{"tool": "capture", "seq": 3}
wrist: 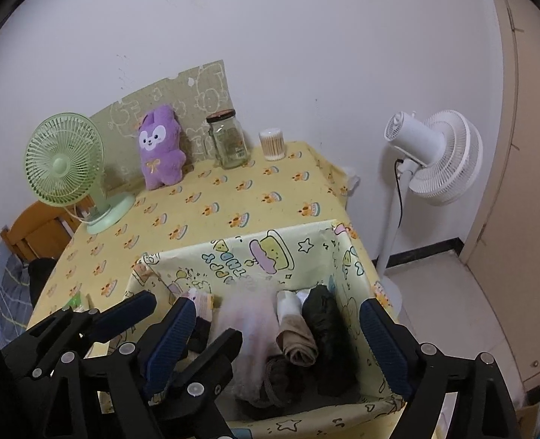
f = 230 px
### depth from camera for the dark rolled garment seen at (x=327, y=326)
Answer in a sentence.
Along the camera's viewing axis, the dark rolled garment seen at (x=327, y=326) is 16.2 centimeters out.

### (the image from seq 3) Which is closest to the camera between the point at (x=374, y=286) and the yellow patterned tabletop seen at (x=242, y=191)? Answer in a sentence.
From the camera's viewpoint, the closer of the point at (x=374, y=286) and the yellow patterned tabletop seen at (x=242, y=191) is the point at (x=374, y=286).

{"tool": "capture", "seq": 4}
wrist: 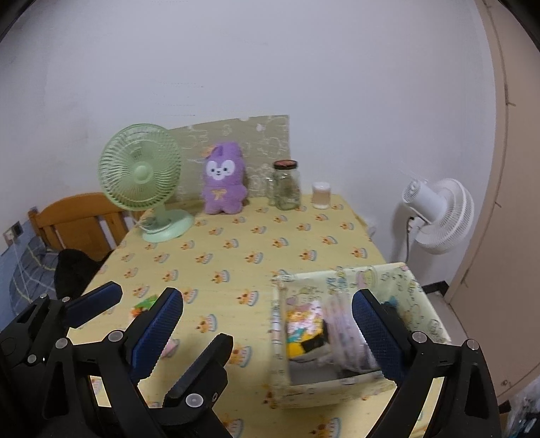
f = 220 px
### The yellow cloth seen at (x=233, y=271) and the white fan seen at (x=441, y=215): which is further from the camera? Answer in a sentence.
Between the yellow cloth seen at (x=233, y=271) and the white fan seen at (x=441, y=215), the one lying at greater depth is the white fan.

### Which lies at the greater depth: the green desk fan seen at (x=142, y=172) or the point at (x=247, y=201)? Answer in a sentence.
Checking the green desk fan seen at (x=142, y=172) against the point at (x=247, y=201), the farther from the camera turns out to be the point at (x=247, y=201).

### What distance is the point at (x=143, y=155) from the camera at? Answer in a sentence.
The estimated depth of the point at (x=143, y=155) from the camera is 42.0 centimeters.

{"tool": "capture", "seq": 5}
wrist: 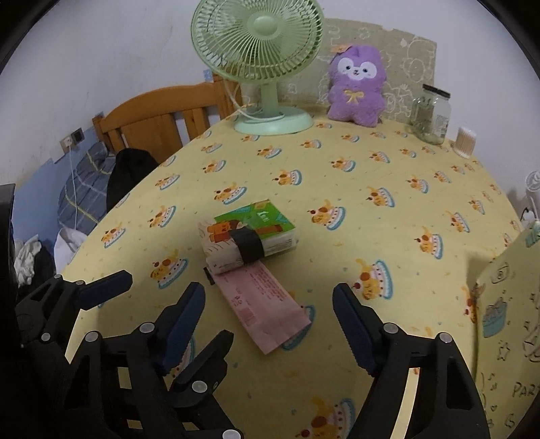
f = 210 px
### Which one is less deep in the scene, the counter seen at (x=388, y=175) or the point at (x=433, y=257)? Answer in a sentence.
Comparing the counter seen at (x=388, y=175) with the point at (x=433, y=257), the nearer to the camera is the point at (x=433, y=257).

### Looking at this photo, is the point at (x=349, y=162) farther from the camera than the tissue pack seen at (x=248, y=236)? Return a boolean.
True

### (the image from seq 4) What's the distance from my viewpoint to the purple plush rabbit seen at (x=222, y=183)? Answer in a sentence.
The distance between the lens and the purple plush rabbit seen at (x=222, y=183) is 63.4 centimeters.

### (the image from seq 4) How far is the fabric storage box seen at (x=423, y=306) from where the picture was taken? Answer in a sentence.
Seen from the camera, the fabric storage box seen at (x=423, y=306) lies at a depth of 20.6 centimeters.

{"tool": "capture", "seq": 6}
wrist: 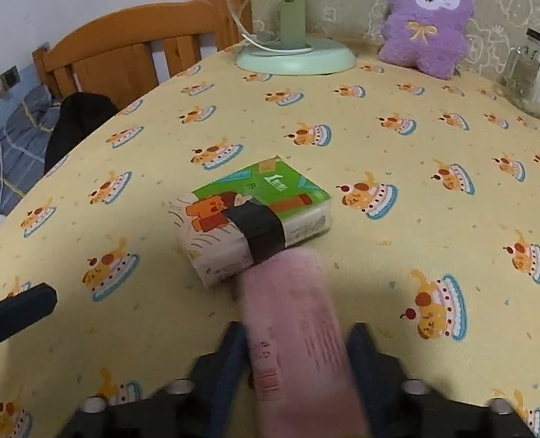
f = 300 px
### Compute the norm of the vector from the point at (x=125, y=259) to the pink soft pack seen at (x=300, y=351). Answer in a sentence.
From the point at (x=125, y=259) to the pink soft pack seen at (x=300, y=351) it is 11.4 centimeters.

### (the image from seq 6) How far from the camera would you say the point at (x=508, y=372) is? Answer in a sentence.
The point at (x=508, y=372) has a depth from the camera of 9.3 centimeters.

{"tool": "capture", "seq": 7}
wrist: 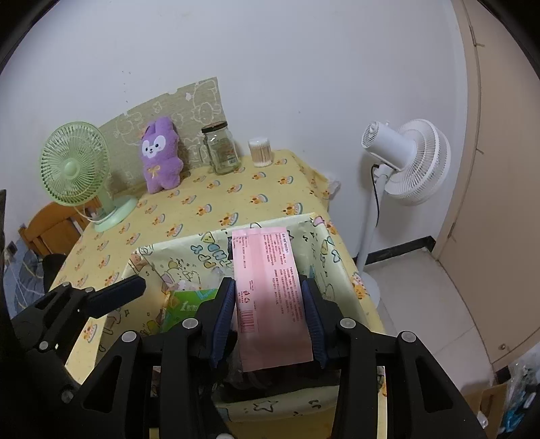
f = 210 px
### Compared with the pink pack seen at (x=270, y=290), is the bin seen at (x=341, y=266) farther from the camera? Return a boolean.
True

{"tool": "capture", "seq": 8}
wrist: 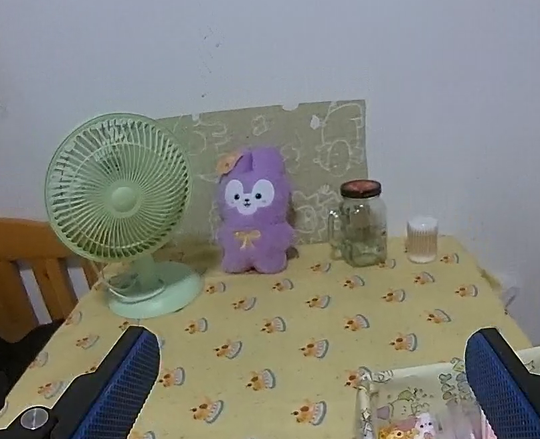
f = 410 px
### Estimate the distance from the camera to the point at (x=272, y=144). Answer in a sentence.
Measured from the camera, the point at (x=272, y=144) is 77.9 centimeters away.

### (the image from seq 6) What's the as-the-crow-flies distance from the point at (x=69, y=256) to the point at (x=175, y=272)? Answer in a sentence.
The Euclidean distance from the point at (x=69, y=256) to the point at (x=175, y=272) measures 8.8 centimeters.

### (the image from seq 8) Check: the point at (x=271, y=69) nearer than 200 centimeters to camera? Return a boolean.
True

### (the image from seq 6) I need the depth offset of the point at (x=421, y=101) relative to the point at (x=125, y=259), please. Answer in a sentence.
Along the optical axis, the point at (x=421, y=101) is offset behind the point at (x=125, y=259) by 13.0 centimeters.

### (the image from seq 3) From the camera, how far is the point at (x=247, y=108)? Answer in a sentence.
From the lens, the point at (x=247, y=108) is about 59.1 centimeters away.

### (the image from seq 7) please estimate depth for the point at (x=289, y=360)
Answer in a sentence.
The point at (x=289, y=360) is at a depth of 9.8 centimeters.

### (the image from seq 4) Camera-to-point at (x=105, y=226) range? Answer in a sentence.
The depth at the point at (x=105, y=226) is 78.9 centimeters.

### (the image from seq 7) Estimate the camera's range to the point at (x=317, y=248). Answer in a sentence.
The distance from the camera to the point at (x=317, y=248) is 17.6 centimeters.

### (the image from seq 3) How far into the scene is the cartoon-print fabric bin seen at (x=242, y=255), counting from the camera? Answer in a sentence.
The cartoon-print fabric bin seen at (x=242, y=255) sits 20.1 centimeters from the camera.

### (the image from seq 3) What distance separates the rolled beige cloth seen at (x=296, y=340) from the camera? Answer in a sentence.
The distance from the camera to the rolled beige cloth seen at (x=296, y=340) is 14.1 centimeters.

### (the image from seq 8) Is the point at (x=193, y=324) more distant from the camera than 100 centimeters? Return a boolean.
False

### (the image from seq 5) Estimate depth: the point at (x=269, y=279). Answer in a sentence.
In camera coordinates, the point at (x=269, y=279) has a depth of 15.2 centimeters.

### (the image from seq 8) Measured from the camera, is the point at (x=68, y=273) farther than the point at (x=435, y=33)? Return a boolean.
True

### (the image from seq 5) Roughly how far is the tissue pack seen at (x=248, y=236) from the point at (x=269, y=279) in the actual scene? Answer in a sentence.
A string stretched from the tissue pack seen at (x=248, y=236) to the point at (x=269, y=279) would measure 3.6 centimeters.

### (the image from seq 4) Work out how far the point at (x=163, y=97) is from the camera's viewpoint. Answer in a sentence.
The point at (x=163, y=97) has a depth from the camera of 58.5 centimeters.

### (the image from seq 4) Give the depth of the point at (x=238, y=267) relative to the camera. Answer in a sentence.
The picture puts the point at (x=238, y=267) at a depth of 44.8 centimeters.

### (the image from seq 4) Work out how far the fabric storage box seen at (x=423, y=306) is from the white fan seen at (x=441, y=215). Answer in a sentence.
The distance of the fabric storage box seen at (x=423, y=306) from the white fan seen at (x=441, y=215) is about 55.8 centimeters.

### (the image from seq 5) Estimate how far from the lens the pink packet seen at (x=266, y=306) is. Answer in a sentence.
The estimated depth of the pink packet seen at (x=266, y=306) from the camera is 13.7 centimeters.

